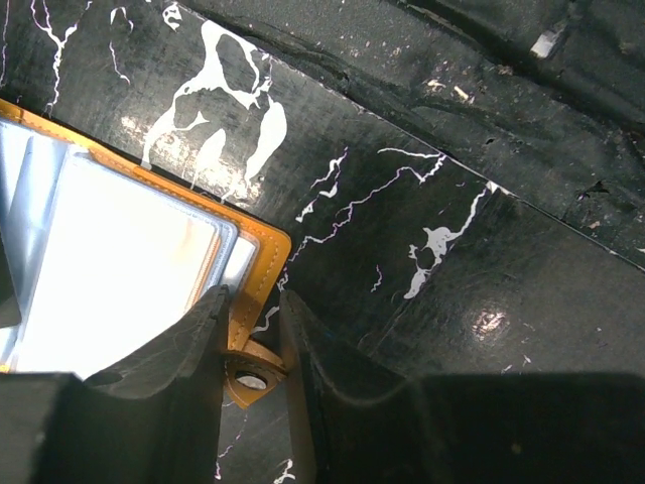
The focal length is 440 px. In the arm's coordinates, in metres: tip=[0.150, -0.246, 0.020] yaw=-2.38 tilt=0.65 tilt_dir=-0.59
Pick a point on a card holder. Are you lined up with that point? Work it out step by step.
Card holder: pixel (253, 358)
Where the gripper would land, going straight down: (252, 297)
Offset right in the image ≈ 0.002 m
Offset up in the image ≈ -0.018 m
Image right, in the arm's axes = (cos(yaw), sin(yaw)) = (cos(-2.38), sin(-2.38)) = (-0.724, -0.690)
Image up, in the arm's axes = (-sin(yaw), cos(yaw)) = (0.690, -0.724)
Move = offset right * image right + offset up * image up = 0.002 * (-0.724, -0.690) + (-0.018) * (0.690, -0.724) = (-0.014, 0.012) m
Goal = tip + move = (0.150, -0.246) + (-0.014, 0.012) = (0.136, -0.234) m
Distance to move = sqrt((-0.014)^2 + 0.012^2) = 0.018 m
Lined up (within 0.02 m)? 0.018 < 0.02, so yes
